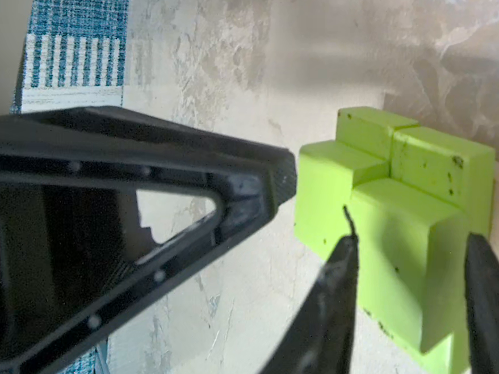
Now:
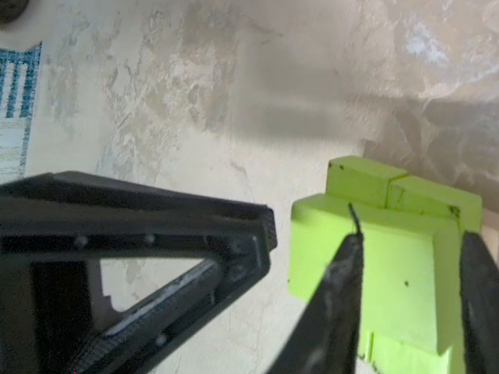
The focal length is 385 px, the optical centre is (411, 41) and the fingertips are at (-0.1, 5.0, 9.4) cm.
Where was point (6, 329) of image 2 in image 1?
[13, 246]
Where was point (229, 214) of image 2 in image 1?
[234, 153]
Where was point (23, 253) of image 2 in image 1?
[17, 173]
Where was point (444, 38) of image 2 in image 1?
out of view
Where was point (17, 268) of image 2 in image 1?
[23, 189]
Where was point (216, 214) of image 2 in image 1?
[219, 151]
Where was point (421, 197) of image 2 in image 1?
[426, 149]
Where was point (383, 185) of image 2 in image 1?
[388, 134]
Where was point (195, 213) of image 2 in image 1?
[197, 149]
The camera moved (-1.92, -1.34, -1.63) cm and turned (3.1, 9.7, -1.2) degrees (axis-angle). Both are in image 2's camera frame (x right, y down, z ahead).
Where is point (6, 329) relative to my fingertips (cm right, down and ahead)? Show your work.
In image 1: (13, 246)
Lens distortion: small
Corrected for the turn = (13, 246) rotated by (-3.1, -9.7, 1.2) degrees = (-179, 316)
Parallax in x = -179 - 6 = -185 px
Pixels from centre = -179 - 411 = -590 px
Depth = (focal length · move right - pixels from centre · move ahead) / parallax = (385 · (-1.92) - (-590) · (-1.63)) / (-185) = (-739.2 - 961.7) / (-185) = -1700.9 / (-185) = 9.2 cm
Right of the camera ≈ -9.7 cm
Down from the camera ≈ 6.5 cm
Offset = (right, down, depth) - fingertips = (-9.7, 6.5, 9.2) - (-0.1, 5.0, 9.4) = (-9.6, 1.5, -0.2) cm
Between the fingers? no
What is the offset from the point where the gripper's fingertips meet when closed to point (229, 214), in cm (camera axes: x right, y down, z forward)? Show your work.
In image 1: (234, 153)
Lens distortion: small
Corrected for the turn = (234, 153) rotated by (-3.1, -9.7, 1.2) degrees = (140, 184)
Parallax in x = 140 - 229 = -89 px
Pixels from centre = 140 - 411 = -271 px
Depth = (focal length · move right - pixels from centre · move ahead) / parallax = (385 · (-1.92) - (-271) · (-1.63)) / (-89) = (-739.2 - 441.73) / (-89) = -1180.93 / (-89) = 13.3 cm
Right of the camera ≈ -6.3 cm
Down from the camera ≈ 5.6 cm
Offset = (right, down, depth) - fingertips = (-6.3, 5.6, 13.3) - (-0.1, 5.0, 9.4) = (-6.2, 0.6, 3.9) cm
Between the fingers? no
